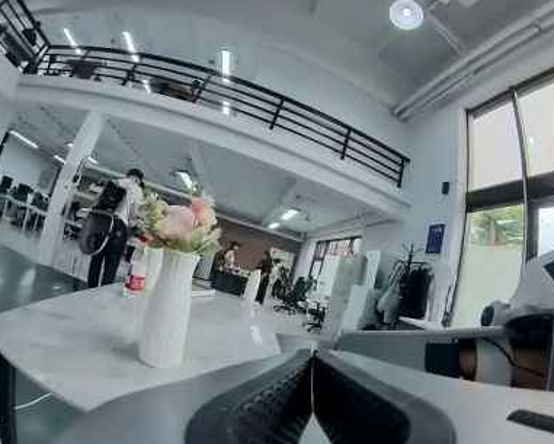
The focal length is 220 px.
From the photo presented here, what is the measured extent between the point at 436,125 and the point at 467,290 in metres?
3.078

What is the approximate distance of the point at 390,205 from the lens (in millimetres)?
3571

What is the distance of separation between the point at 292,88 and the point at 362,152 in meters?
1.804

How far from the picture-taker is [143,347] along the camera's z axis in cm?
37.5

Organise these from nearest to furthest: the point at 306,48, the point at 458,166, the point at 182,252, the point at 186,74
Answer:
1. the point at 182,252
2. the point at 458,166
3. the point at 186,74
4. the point at 306,48

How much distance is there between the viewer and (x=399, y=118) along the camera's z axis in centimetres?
427.2

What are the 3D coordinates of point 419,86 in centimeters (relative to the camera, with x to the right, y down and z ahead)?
(322.4, -333.0, 418.6)

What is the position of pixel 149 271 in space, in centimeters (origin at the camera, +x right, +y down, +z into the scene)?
(-56.2, 20.3, 89.5)

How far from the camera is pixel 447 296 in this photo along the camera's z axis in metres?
2.154

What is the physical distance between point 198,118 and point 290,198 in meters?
2.579

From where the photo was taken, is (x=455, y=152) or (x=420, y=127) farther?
(x=420, y=127)

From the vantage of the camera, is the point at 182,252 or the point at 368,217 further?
the point at 368,217

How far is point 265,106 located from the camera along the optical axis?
3710 mm

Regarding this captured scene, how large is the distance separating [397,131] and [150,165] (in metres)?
5.913

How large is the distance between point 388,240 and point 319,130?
246.4 cm

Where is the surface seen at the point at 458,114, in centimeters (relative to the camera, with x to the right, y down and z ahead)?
(308.8, -201.3, 293.1)

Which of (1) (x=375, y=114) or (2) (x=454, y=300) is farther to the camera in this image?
(1) (x=375, y=114)

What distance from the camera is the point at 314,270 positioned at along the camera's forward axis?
21.309 ft

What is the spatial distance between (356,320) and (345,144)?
10.098ft

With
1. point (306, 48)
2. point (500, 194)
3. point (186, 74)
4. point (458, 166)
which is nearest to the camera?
point (500, 194)

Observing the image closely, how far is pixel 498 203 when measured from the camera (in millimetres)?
2106

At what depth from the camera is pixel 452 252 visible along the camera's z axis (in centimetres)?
246.2

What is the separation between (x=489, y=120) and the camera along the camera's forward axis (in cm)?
259.1
